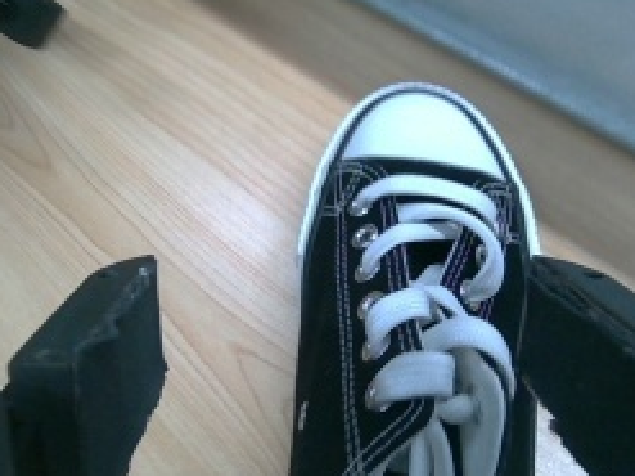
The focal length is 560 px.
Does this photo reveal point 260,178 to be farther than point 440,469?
Yes

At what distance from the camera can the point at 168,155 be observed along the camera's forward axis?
278 millimetres

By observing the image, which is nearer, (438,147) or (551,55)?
(438,147)

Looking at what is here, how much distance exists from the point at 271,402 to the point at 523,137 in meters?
0.17

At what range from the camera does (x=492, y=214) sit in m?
0.19

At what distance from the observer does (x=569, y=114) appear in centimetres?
27.7

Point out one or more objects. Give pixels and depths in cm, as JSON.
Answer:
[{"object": "sneaker", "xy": [417, 338], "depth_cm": 14.1}]

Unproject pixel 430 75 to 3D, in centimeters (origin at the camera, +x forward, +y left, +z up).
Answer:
(29.9, -5.9, 8.5)

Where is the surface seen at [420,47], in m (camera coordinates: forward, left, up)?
(0.311, -0.056, 0.103)

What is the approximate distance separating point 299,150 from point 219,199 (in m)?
0.05

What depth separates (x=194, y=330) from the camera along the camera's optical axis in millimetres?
228

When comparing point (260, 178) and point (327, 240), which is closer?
point (327, 240)

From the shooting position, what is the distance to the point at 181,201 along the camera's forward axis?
0.26 meters

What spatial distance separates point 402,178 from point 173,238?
4.38 inches

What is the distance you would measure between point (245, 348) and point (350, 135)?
0.10 metres

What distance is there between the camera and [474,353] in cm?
13.4

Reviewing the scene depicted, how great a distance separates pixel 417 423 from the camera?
0.13 meters

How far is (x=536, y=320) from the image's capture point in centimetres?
9.5
